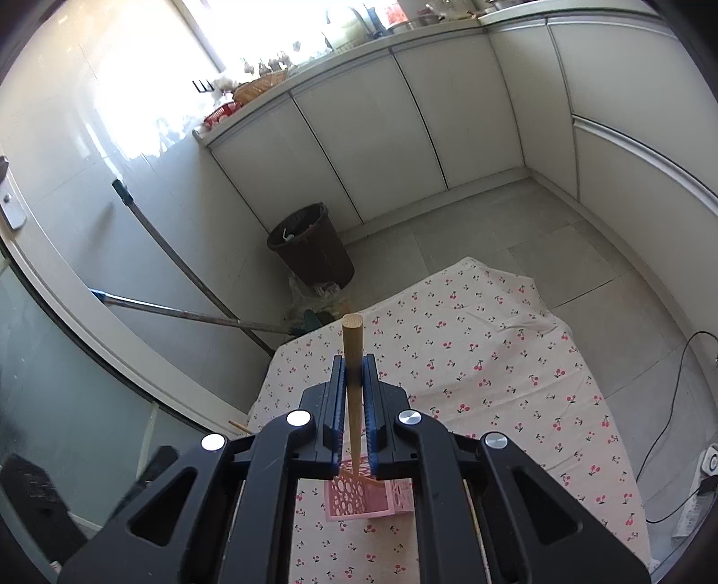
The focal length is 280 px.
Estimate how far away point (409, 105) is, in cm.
82.3
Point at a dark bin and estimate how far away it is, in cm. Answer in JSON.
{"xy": [315, 254], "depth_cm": 94.8}
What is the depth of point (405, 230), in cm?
116.3
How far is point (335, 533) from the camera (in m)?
0.28
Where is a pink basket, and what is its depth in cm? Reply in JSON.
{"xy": [350, 497], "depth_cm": 26.7}
